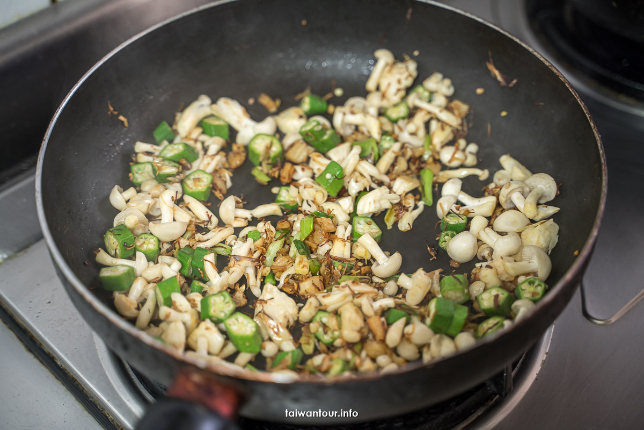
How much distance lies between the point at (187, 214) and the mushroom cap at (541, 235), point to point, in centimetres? 19.6 cm.
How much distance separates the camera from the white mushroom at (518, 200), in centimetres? 36.3 cm.
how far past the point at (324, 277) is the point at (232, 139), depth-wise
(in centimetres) 6.9 cm.
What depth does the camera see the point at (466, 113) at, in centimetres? 41.7 cm.
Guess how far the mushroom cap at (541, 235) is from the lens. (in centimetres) 34.5 cm.
